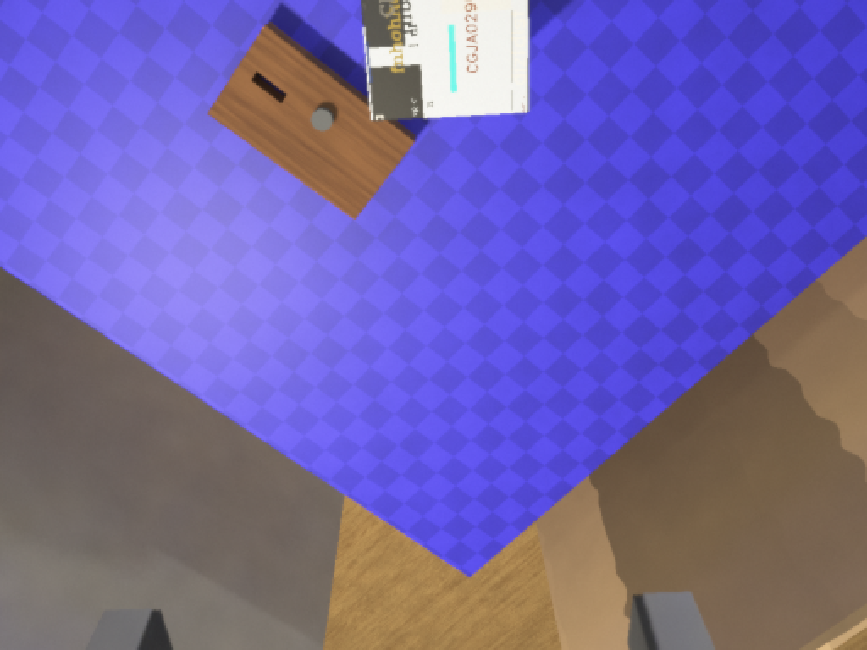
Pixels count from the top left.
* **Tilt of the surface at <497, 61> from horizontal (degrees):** 0
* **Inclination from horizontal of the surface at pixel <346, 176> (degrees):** 0
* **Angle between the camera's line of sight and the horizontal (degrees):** 64
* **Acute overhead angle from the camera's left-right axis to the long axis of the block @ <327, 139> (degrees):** 38
